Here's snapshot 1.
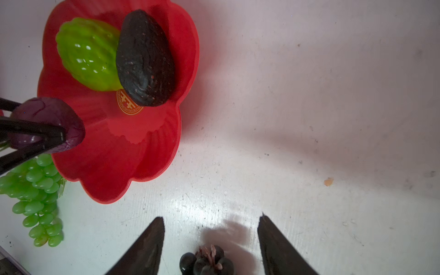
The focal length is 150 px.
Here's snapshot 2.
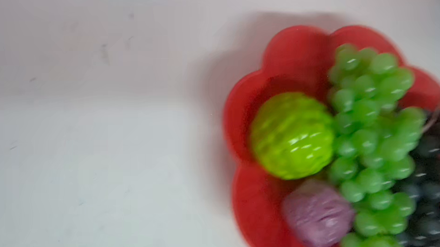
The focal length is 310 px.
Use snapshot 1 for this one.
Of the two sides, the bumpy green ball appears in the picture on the left.
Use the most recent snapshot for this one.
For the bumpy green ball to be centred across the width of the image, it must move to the left.
